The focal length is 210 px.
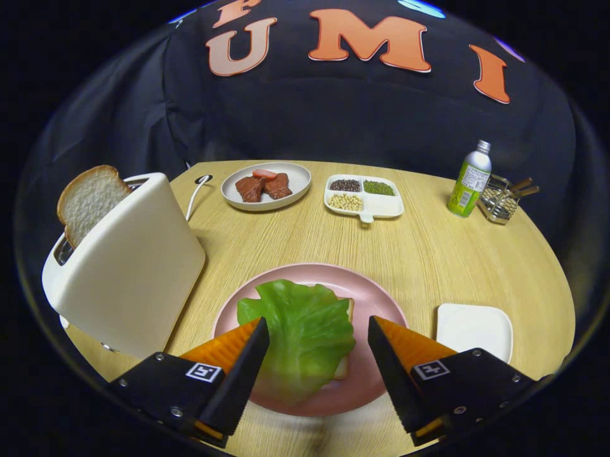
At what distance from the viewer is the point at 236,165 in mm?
605

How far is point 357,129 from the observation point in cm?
58.1

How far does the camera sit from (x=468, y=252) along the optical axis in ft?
0.945

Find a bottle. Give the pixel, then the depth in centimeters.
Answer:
[469,181], 31.5 centimeters

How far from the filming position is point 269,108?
1.983 ft

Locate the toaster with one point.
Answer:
(126,266)

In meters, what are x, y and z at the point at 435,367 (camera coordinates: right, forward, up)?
(0.054, 0.055, -0.067)

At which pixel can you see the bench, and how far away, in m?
(415,254), 0.297 m

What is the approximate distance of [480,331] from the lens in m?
0.161

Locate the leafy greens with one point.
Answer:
(304, 327)

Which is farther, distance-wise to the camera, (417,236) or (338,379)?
(417,236)

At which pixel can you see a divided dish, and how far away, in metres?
[364,197], 0.404 metres

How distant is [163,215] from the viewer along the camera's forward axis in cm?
18.6

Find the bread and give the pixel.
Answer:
(350, 311)

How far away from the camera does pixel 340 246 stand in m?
0.318

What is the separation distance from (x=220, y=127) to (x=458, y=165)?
3.003 feet

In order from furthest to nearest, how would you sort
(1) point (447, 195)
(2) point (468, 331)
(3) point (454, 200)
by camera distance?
(1) point (447, 195), (3) point (454, 200), (2) point (468, 331)

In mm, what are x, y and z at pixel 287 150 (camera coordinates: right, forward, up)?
(-67, 709, 325)

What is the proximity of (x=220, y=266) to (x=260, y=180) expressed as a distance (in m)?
0.240

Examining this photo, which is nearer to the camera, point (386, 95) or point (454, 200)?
point (454, 200)

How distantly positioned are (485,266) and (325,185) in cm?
40.1

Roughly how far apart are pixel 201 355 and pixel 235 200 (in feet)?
1.237

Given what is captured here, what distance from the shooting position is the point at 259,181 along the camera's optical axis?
0.437 meters
